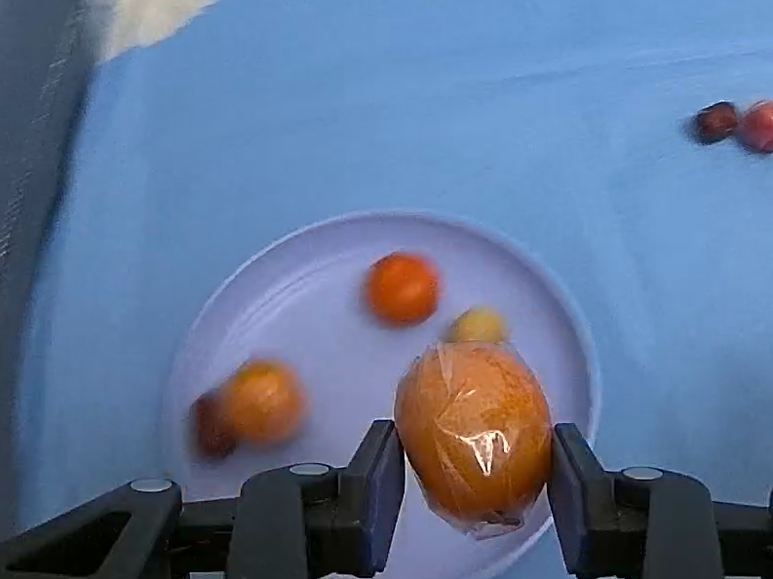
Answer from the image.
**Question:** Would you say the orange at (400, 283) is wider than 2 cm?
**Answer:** yes

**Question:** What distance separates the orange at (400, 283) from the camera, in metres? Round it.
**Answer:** around 0.35 m

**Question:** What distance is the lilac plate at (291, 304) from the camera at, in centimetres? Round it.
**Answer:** around 36 cm

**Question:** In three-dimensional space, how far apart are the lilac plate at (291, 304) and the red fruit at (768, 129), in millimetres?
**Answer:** around 288 mm

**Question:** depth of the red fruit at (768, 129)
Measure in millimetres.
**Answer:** around 402 mm

